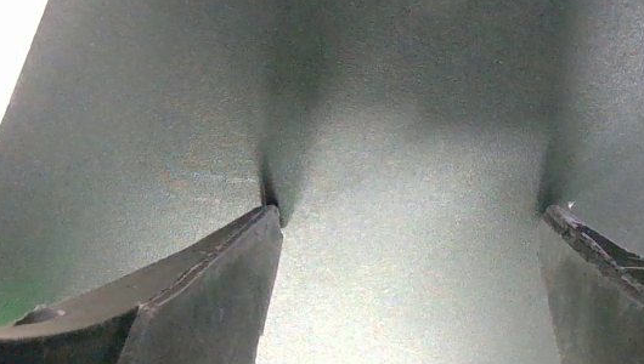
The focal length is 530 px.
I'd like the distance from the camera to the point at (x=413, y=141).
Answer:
5.2 in
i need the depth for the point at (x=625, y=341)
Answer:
3.2 in
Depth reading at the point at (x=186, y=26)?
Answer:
4.7 in
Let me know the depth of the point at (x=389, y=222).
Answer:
6.0 in
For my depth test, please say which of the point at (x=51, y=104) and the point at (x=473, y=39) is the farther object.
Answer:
the point at (x=51, y=104)
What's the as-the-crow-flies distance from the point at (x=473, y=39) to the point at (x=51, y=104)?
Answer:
4.1 in
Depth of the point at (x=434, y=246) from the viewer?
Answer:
6.2 in
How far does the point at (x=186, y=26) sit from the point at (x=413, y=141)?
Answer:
2.3 in
